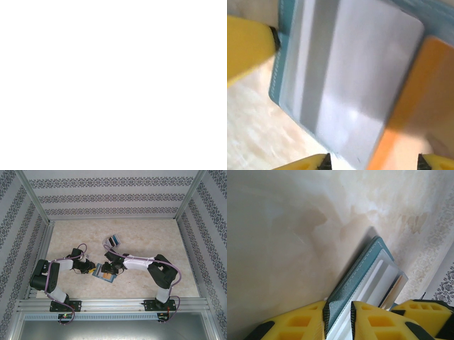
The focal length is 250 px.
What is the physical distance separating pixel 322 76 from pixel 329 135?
0.121 ft

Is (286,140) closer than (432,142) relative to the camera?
No

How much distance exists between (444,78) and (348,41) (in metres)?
0.043

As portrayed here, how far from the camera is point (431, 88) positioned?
0.090 m

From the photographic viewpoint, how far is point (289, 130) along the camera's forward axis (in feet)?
0.582

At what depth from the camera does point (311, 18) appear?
11.6 centimetres

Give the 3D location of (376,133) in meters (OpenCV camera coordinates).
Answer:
(0.017, 0.023, 0.116)

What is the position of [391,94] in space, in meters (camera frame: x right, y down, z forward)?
(0.021, 0.004, 0.103)

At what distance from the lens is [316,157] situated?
0.288ft

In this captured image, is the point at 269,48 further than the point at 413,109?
Yes

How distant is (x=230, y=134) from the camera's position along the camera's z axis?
0.802ft

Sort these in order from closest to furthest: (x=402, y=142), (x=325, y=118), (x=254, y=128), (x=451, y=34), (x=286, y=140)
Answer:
(x=451, y=34)
(x=402, y=142)
(x=325, y=118)
(x=286, y=140)
(x=254, y=128)

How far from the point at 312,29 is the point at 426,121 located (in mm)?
66

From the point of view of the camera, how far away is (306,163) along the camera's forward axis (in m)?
0.084

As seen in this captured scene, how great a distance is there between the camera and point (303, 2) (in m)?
0.116

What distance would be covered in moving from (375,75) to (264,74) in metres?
0.090

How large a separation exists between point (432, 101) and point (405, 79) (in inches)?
0.54

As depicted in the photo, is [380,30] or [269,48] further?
[269,48]

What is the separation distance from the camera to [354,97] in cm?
11.7

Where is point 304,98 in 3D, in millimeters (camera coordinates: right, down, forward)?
(-20, 7, 142)

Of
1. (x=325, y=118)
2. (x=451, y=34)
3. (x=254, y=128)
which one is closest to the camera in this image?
(x=451, y=34)

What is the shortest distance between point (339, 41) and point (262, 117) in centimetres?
11.0

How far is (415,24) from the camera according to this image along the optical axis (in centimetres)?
8.7
